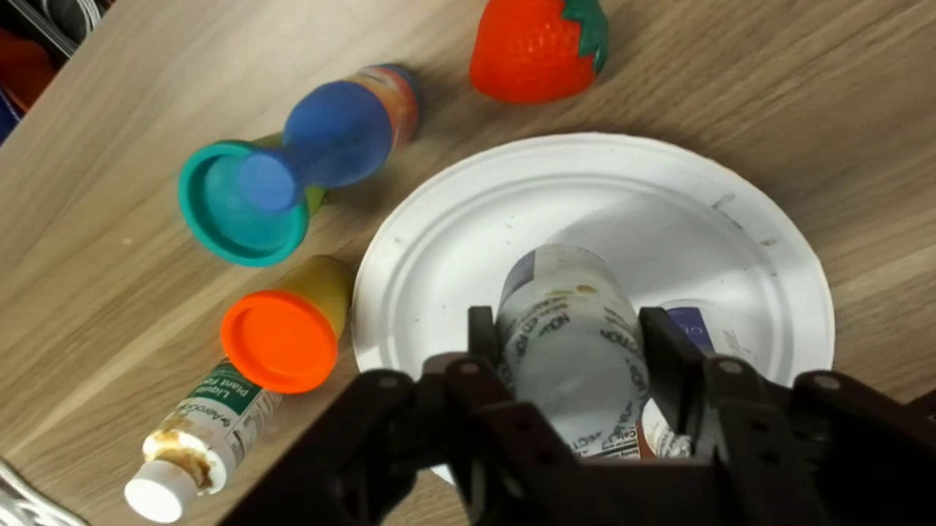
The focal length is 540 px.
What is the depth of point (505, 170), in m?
0.224
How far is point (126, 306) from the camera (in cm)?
31.3
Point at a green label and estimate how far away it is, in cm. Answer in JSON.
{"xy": [225, 388], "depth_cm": 26.7}
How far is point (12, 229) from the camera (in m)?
0.303
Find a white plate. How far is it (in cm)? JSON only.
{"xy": [616, 194], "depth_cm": 22.9}
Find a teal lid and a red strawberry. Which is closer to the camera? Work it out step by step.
Teal lid: at (251, 236), depth ≈ 21.7 cm
Red strawberry: at (541, 44), depth ≈ 17.3 cm
Depths: 17.3 < 21.7
Answer: red strawberry
